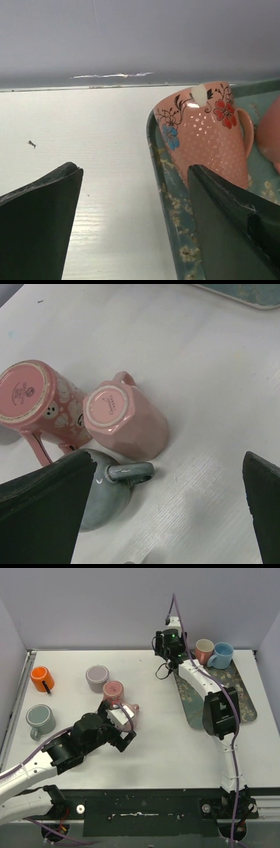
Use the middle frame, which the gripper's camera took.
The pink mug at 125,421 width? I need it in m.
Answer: 0.070
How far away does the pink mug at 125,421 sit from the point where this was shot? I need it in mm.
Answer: 255
